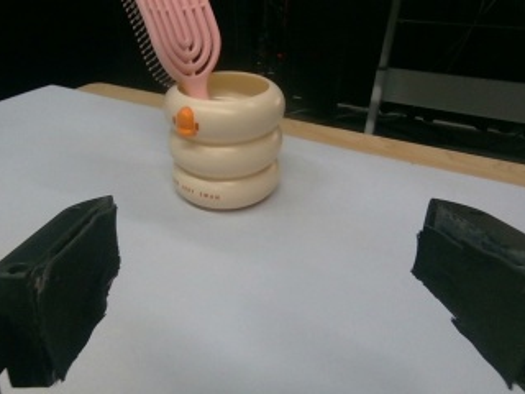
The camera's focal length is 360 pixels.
(1) How do I get the cream holder at [225, 140] to the location of the pink vented hairbrush at [174, 23]? Answer in camera directions: left/right, up/down, forward/back.
A. right by 40 millimetres; down by 94 millimetres; forward by 6 millimetres
B. right by 40 millimetres; up by 94 millimetres; forward by 6 millimetres
C. left by 40 millimetres; up by 94 millimetres; forward by 6 millimetres
D. left by 40 millimetres; down by 94 millimetres; forward by 6 millimetres
Solution: C.
(2) Is the cream holder at [225, 140] under 45 millimetres wide?
A. Yes
B. No
Solution: B.
